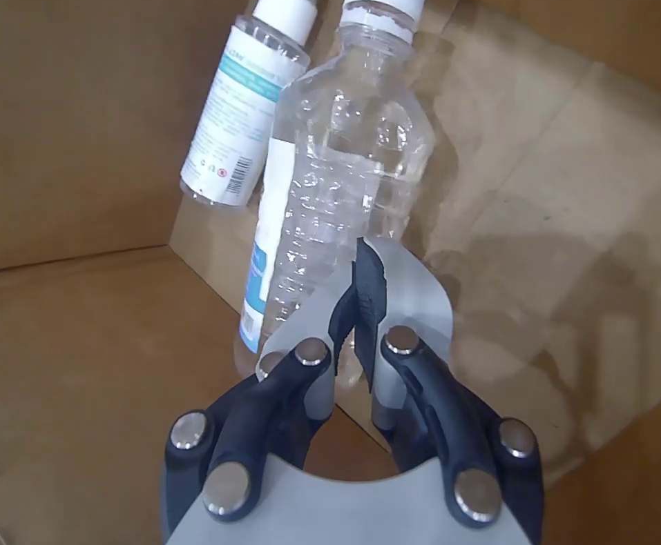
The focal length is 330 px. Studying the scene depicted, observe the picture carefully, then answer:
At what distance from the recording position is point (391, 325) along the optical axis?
9.4 centimetres

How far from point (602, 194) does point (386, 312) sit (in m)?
0.13

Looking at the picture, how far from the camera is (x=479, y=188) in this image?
0.551ft

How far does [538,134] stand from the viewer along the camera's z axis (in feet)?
0.48

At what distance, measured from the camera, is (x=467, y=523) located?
0.176ft

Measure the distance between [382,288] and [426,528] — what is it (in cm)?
6.1

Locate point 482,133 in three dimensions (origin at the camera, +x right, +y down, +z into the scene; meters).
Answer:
(0.077, -0.071, 0.161)

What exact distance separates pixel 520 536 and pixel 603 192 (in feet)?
0.50

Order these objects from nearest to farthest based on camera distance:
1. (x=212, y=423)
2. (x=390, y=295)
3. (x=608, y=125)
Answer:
(x=212, y=423)
(x=390, y=295)
(x=608, y=125)

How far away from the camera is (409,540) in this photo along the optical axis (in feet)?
0.18

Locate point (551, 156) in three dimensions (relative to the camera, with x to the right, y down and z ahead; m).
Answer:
(0.106, -0.056, 0.147)

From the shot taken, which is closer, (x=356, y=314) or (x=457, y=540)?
(x=457, y=540)

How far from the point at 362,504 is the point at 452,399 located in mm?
28

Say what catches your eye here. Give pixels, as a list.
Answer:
- clear water bottle (346,169)
- small spray bottle (247,93)

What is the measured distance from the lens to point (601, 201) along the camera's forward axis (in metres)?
0.14

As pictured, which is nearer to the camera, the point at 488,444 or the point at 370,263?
the point at 488,444

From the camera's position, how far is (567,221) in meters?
0.15

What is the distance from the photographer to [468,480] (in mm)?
56
